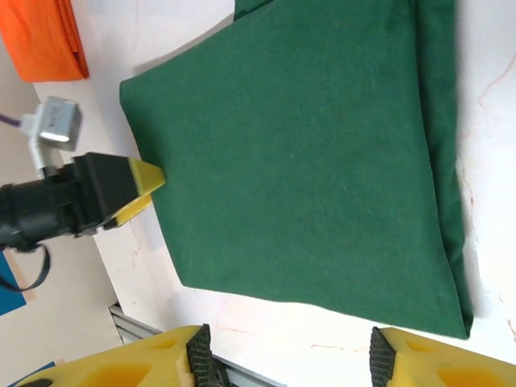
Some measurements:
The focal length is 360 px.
1. Q: lateral offset of the green t-shirt at x=306, y=162 from the end effector's fingertips. Answer in a sentence.
The side offset from the fingertips to the green t-shirt at x=306, y=162 works out to 0.4 inches right.
2. Depth reading at the green t-shirt at x=306, y=162? Answer in a sentence.
The depth of the green t-shirt at x=306, y=162 is 9.5 inches.
